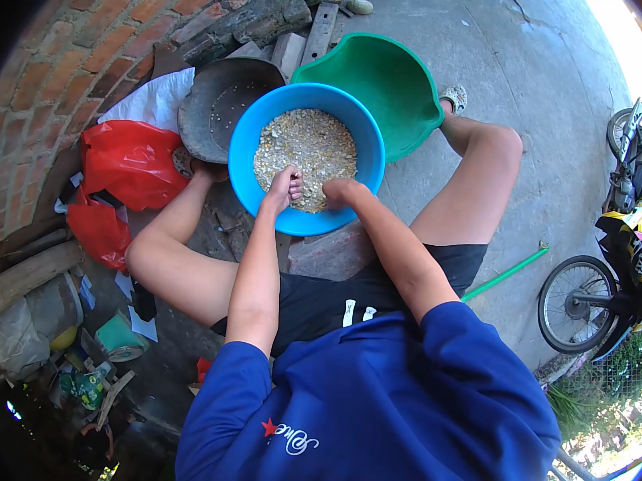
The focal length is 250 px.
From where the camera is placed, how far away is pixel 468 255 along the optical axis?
374mm

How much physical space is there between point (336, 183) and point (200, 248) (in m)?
0.78

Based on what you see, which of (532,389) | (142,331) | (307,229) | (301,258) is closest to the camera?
(532,389)

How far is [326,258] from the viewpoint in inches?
21.26

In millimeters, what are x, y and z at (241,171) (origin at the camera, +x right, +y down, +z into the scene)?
(-212, -181, 609)

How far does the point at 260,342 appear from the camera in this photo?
318mm

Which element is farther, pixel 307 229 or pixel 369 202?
pixel 307 229

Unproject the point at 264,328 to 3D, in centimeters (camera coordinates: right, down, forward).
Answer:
(-8.5, 12.9, 34.4)

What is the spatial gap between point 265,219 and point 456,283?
0.39 meters

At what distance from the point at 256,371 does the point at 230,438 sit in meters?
0.10

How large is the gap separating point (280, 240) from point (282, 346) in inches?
25.15

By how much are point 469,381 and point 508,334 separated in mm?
1414

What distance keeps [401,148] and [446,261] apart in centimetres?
47.2

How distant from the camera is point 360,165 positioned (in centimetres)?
67.3

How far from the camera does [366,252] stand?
1.726 feet

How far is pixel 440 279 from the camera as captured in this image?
0.32 metres

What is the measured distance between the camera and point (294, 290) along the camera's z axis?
0.46 metres

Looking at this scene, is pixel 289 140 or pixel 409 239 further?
pixel 289 140

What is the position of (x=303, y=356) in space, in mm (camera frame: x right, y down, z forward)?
(-30, 184, 363)

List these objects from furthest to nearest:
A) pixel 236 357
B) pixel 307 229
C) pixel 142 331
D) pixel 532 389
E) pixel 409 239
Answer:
1. pixel 142 331
2. pixel 307 229
3. pixel 409 239
4. pixel 236 357
5. pixel 532 389

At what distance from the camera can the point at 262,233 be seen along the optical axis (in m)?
0.48

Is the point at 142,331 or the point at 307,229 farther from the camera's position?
the point at 142,331

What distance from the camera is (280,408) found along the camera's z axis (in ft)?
0.86
